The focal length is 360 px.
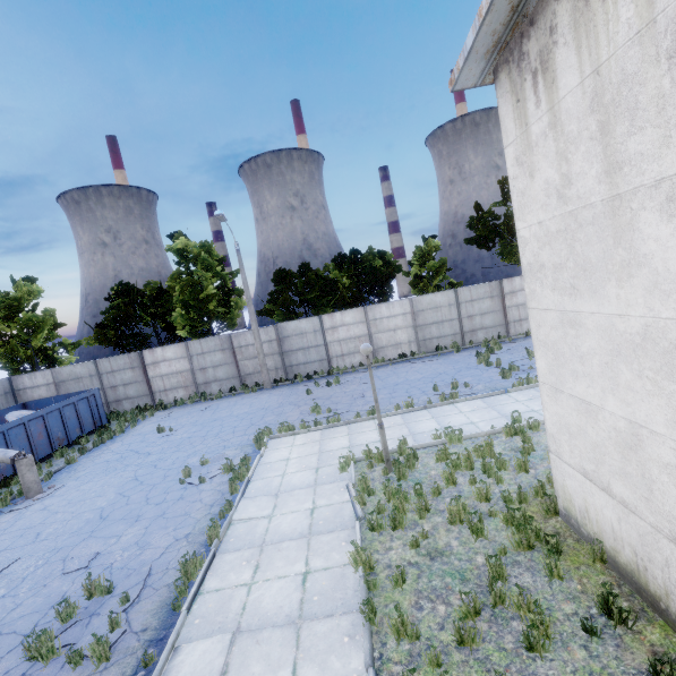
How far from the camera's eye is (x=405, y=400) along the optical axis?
15068 millimetres

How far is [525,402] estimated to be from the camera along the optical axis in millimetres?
12316

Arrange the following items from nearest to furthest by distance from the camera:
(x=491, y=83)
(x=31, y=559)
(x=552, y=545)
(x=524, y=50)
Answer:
(x=524, y=50), (x=552, y=545), (x=491, y=83), (x=31, y=559)

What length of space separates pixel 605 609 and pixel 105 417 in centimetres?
2326

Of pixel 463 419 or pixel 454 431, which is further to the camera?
pixel 463 419

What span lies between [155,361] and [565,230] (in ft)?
78.0

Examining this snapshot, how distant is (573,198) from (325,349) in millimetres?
19198

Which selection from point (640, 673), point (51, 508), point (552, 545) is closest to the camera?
point (640, 673)

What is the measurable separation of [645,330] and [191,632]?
7.74 metres

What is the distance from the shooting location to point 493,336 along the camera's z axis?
2293 centimetres

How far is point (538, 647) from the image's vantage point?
4.55m

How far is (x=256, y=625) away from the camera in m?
5.84

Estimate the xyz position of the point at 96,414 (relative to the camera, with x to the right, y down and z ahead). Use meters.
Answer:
(-13.31, 4.23, 20.34)

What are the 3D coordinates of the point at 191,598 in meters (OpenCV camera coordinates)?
(-2.57, 4.58, 6.56)

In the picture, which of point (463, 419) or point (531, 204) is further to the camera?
point (463, 419)

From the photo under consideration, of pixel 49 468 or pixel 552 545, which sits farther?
pixel 49 468

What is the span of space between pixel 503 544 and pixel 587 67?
6.87 m

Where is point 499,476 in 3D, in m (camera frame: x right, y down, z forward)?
(3.60, 3.06, 8.08)

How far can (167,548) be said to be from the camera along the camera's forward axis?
8.33m

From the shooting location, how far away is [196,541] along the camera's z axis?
8357 millimetres

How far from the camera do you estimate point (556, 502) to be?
6.73 metres

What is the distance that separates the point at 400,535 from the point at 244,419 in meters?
11.3

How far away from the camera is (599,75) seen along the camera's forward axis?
382cm
